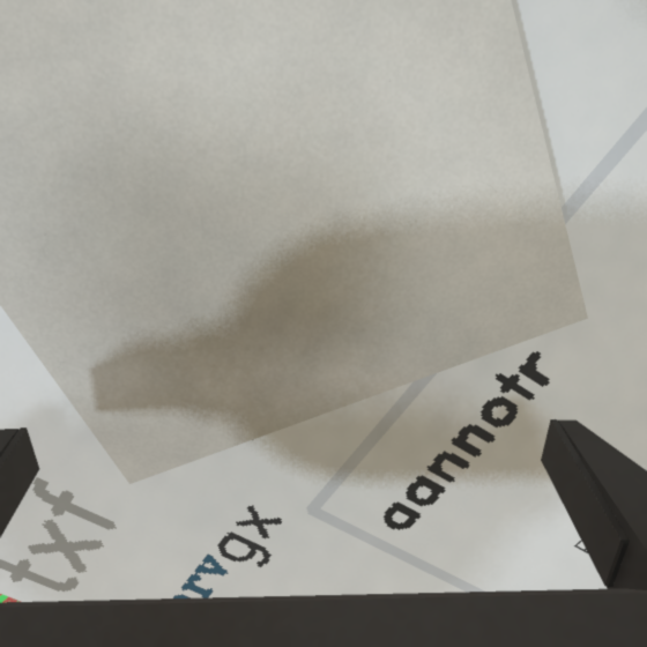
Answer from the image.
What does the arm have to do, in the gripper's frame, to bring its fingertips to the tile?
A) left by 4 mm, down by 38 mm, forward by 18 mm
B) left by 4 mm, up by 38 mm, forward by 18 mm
B)
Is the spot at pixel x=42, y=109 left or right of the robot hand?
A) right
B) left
B)
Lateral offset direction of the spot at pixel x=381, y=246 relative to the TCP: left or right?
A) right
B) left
A)
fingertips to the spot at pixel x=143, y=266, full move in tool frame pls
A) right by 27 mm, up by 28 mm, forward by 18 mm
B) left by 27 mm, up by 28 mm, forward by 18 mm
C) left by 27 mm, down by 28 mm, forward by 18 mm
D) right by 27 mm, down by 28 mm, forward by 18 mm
B)
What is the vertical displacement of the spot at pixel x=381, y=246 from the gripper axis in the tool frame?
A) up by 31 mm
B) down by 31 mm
A)
